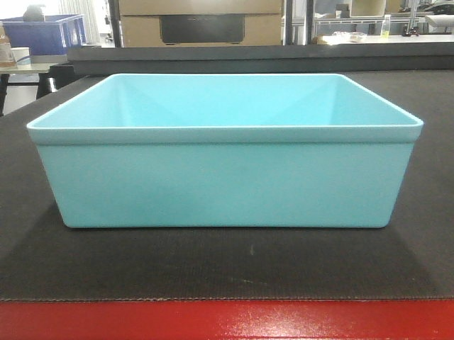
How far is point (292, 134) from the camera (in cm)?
27.5
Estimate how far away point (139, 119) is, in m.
0.510
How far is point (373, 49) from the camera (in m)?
1.028
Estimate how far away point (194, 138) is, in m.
0.279
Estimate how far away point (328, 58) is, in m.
1.038
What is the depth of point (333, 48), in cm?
103.5
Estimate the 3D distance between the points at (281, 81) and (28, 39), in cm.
167.4
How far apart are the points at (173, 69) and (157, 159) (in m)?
0.855
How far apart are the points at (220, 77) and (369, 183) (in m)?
0.275
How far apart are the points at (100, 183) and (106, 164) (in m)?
0.020
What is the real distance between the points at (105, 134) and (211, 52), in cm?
83.6
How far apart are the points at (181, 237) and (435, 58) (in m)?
1.052
